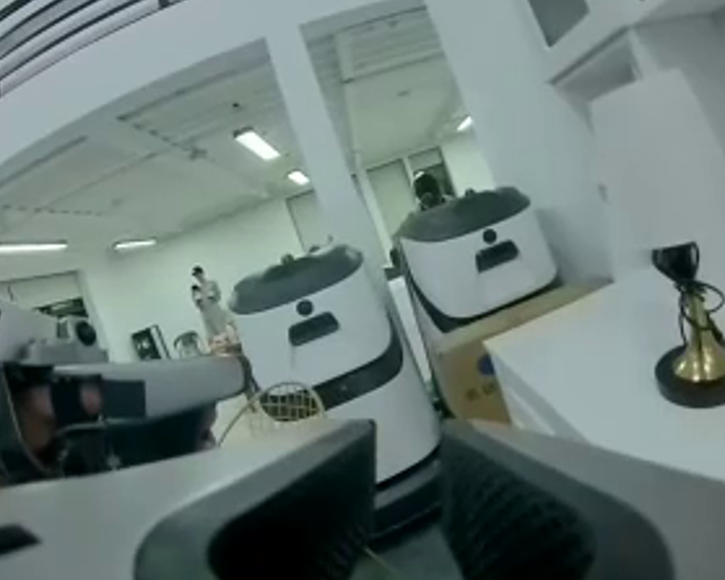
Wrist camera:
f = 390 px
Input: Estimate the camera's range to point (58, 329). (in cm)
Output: 24 cm
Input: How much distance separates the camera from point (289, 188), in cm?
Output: 501 cm
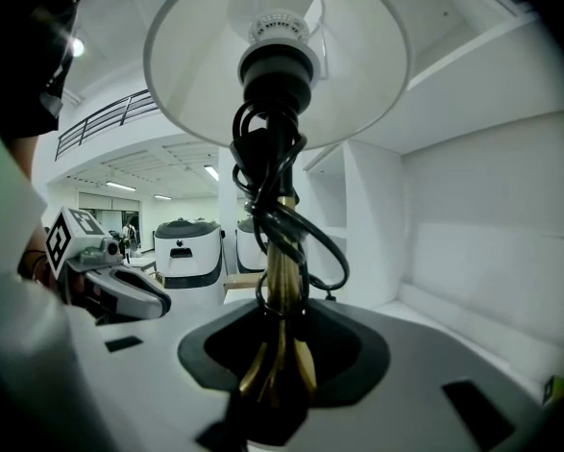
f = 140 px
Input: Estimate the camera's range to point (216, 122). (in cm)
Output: 11 cm
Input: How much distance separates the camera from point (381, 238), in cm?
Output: 36 cm
